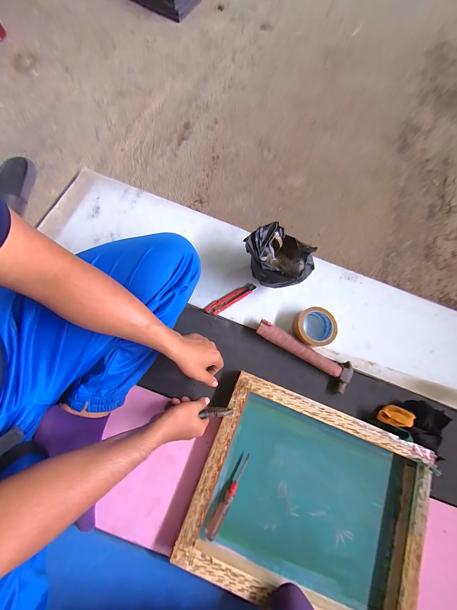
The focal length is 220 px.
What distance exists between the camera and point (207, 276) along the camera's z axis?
2.038ft

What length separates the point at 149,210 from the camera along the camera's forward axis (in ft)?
2.146

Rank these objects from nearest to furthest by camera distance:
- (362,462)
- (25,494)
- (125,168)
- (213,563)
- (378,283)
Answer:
(25,494)
(213,563)
(362,462)
(378,283)
(125,168)

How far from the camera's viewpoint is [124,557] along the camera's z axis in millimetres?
452

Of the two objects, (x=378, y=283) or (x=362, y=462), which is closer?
(x=362, y=462)

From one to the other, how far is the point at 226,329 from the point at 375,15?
1.473 metres

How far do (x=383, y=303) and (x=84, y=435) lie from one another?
0.793 m

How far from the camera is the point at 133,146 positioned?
2.424 feet

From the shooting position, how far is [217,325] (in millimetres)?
588

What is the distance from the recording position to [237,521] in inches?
19.20

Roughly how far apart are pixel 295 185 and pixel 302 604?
0.971 m

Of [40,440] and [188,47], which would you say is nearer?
[40,440]

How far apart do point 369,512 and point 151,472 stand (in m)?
0.485

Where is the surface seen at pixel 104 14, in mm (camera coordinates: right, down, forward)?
(-458, -1073, 791)

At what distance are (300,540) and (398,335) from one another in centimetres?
53.1

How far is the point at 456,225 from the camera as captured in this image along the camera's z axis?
0.690m

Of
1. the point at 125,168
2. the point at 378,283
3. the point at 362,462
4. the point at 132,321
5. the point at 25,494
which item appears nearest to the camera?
the point at 25,494

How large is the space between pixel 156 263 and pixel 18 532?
392 mm

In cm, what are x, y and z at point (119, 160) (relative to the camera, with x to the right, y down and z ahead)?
(-35.2, -46.9, 70.7)

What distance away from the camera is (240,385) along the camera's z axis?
1.715 ft

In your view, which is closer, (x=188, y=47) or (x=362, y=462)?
(x=362, y=462)

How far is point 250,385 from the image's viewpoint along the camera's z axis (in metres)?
0.524

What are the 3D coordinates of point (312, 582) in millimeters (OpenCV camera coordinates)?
(170, 559, 463)
